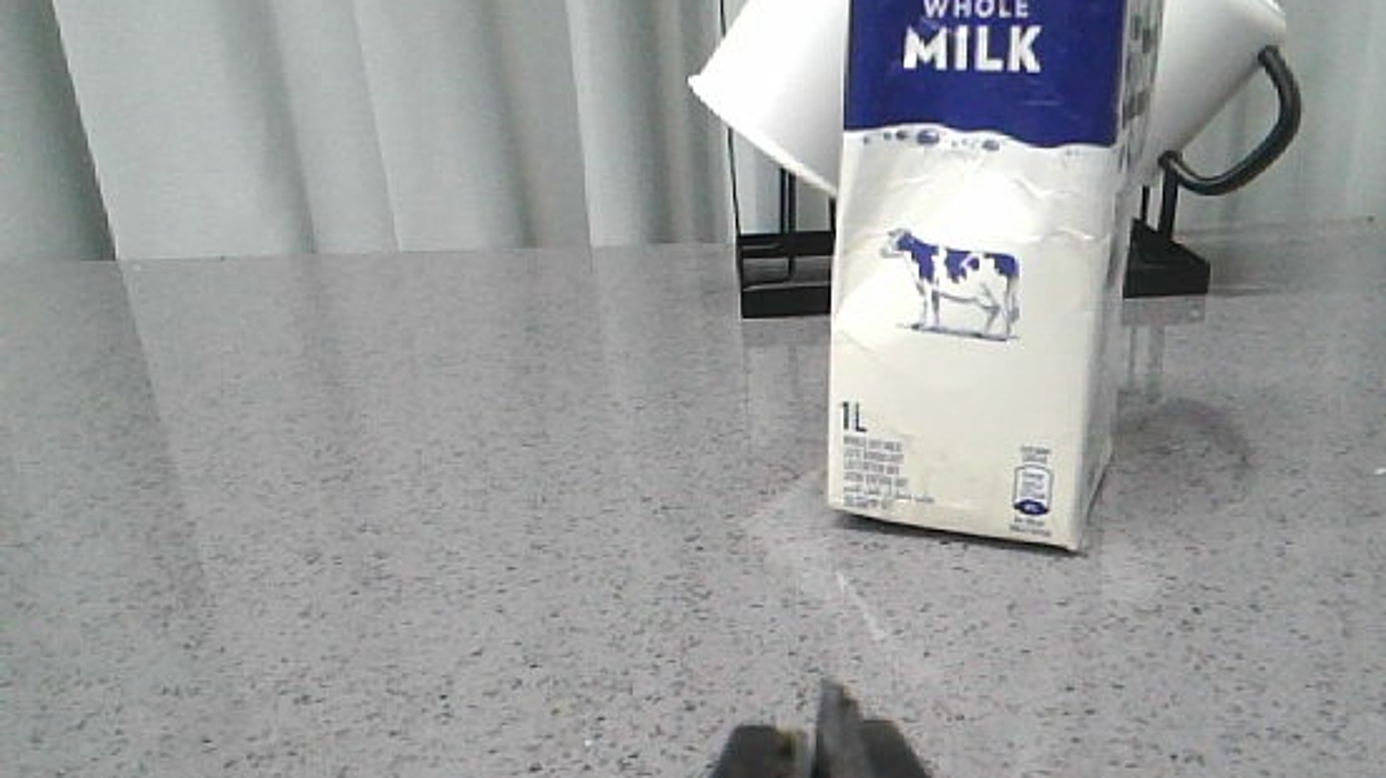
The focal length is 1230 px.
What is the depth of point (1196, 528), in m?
0.357
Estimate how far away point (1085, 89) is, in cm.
29.2
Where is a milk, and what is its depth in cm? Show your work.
Pixel: (995, 104)
Edge pixels: (838, 234), (1123, 262)
Size in pixels = sqrt((1123 - 838)**2 + (262 - 234)**2) = 286 px
Real size ~ 7.4 cm
Depth = focal length * real size / size in pixels = 1230 * 7.4 / 286 = 31.8 cm
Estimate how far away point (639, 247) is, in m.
0.743
